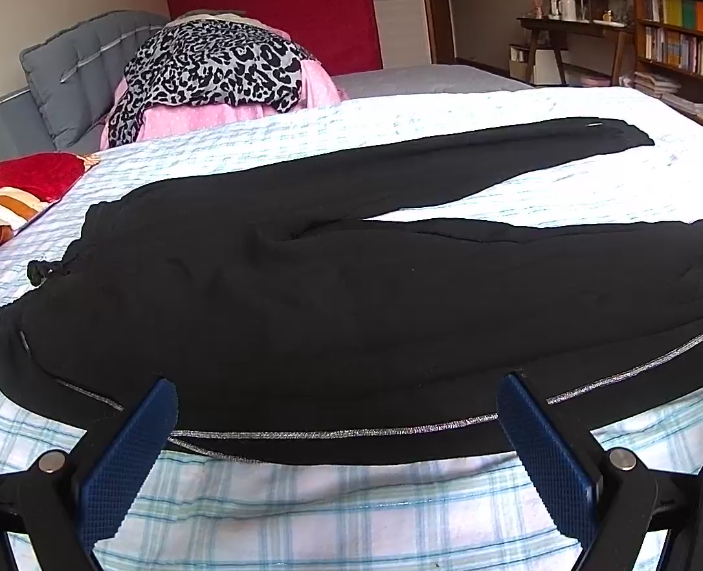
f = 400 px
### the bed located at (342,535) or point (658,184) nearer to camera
It's the bed located at (342,535).

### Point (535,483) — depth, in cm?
8.1 centimetres or so.

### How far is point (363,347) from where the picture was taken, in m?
0.240 metres.

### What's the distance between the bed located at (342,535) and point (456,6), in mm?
roughly 5797 millimetres

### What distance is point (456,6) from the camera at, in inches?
Depth: 167.7 inches.

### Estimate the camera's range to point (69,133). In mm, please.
1102 millimetres from the camera.

